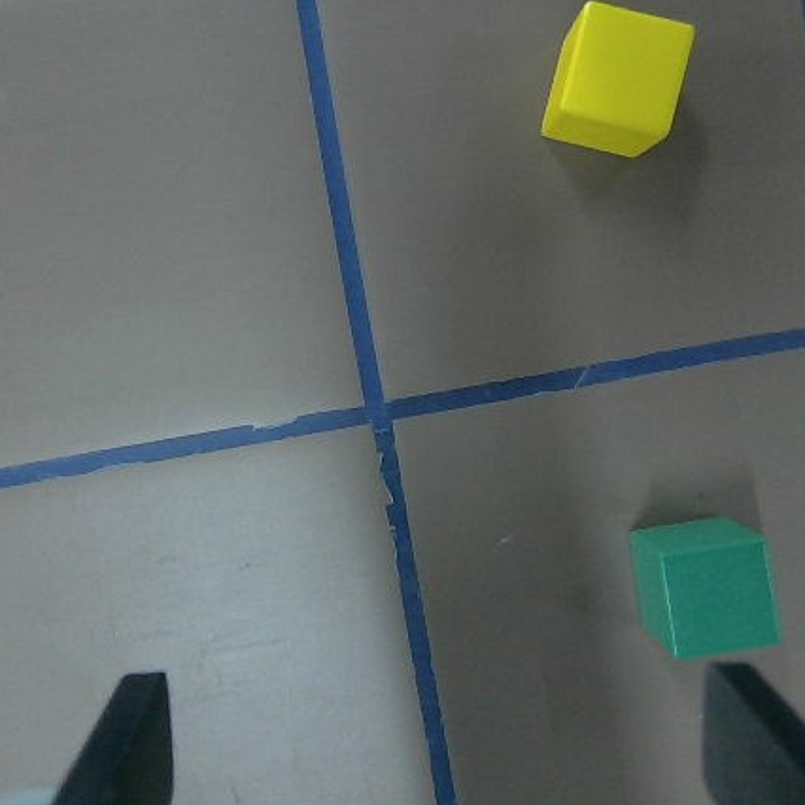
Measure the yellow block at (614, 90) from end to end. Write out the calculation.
Real span ~ 6.1 cm
Edge pixels: (600, 149), (635, 11)
Span in pixels = sqrt((635 - 600)**2 + (149 - 11)**2) = 142 px
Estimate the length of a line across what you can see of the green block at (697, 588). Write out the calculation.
Real span ~ 6.3 cm
Edge pixels: (637, 597), (771, 577)
Span in pixels = sqrt((771 - 637)**2 + (597 - 577)**2) = 135 px
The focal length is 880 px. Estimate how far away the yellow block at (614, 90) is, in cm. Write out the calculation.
Depth = focal length * real span / span in pixels = 880 * 6.1 / 142 = 37.8 cm
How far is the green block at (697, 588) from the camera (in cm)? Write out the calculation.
Depth = focal length * real span / span in pixels = 880 * 6.3 / 135 = 41.1 cm
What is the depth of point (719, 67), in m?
0.426
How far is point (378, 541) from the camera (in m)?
0.437
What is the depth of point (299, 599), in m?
0.438
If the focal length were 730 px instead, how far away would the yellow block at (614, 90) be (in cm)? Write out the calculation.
Depth = focal length * real span / span in pixels = 730 * 6.1 / 142 = 31.4 cm
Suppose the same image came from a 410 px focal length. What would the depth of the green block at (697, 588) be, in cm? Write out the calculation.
Depth = focal length * real span / span in pixels = 410 * 6.3 / 135 = 19.1 cm
